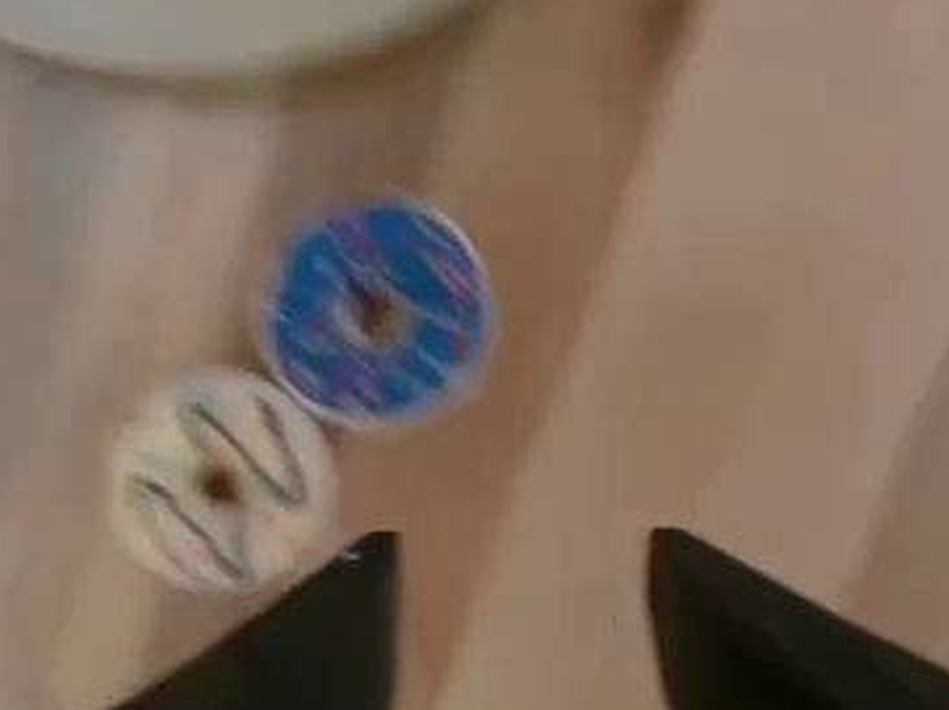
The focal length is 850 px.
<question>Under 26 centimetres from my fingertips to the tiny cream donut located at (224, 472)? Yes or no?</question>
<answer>Yes.</answer>
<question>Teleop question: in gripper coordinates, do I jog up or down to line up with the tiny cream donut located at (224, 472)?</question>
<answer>It's down in the gripper's frame.</answer>
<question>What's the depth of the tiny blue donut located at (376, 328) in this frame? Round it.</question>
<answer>I'd say 18 centimetres.</answer>
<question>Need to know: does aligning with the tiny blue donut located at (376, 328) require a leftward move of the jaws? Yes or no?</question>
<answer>Yes.</answer>
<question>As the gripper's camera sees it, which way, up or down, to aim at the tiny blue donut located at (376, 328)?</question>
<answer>Up in the wrist-cam view.</answer>
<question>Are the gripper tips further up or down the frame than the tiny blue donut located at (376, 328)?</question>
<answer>In the frame, the gripper tips appear further down.</answer>
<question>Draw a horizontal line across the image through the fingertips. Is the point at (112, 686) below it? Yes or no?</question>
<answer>Yes.</answer>
